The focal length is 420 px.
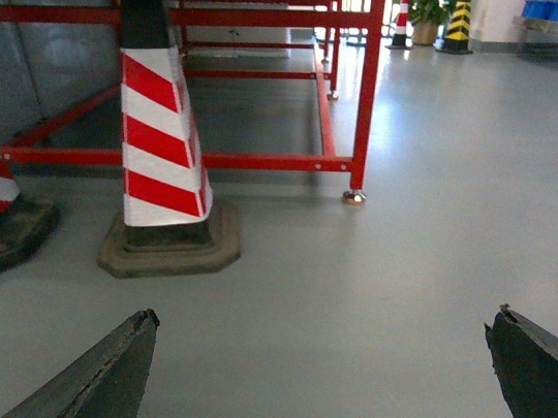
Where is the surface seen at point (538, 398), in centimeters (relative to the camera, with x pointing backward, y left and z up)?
(-7.9, -5.1, -3.8)

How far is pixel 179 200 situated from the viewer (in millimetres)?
1036

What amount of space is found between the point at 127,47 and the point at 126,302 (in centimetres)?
56.2

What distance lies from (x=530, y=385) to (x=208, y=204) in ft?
3.429

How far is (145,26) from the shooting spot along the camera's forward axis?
35.19 inches

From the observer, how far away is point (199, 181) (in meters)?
1.058

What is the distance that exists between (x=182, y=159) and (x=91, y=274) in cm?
37.1

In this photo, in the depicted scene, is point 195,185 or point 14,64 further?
point 14,64

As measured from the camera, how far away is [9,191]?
3.742 feet

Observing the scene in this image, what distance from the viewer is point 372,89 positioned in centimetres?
119.8

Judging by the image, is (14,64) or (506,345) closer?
(506,345)

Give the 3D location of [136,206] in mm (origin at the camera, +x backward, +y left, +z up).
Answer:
(-1031, 352, 4)

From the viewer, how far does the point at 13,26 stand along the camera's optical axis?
1673mm

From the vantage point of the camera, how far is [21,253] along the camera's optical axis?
1.059 meters

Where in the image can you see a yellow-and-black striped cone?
(459, 19)

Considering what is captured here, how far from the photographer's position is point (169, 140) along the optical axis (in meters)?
0.983

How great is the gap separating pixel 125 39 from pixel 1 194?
565 mm

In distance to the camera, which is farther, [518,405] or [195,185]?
[195,185]
